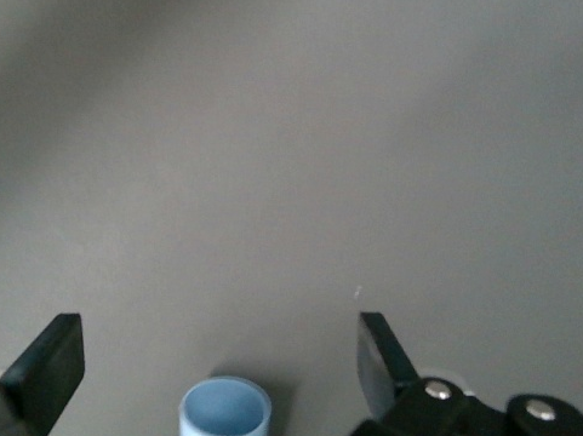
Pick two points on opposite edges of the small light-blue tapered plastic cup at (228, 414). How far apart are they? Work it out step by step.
True span ≈ 7.6 cm
Edges: (179, 414), (269, 414)
Span in the image = 269 − 179 = 90 px
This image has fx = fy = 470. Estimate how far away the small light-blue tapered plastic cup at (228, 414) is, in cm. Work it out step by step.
Distance = focal length × true span ÷ span in the image = 470 × 7.6 ÷ 90 = 39.7 cm
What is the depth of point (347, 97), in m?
0.413
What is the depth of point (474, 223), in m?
0.411
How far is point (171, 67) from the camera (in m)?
0.429
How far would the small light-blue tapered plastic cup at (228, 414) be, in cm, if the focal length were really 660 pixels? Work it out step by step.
Distance = focal length × true span ÷ span in the image = 660 × 7.6 ÷ 90 = 55.7 cm
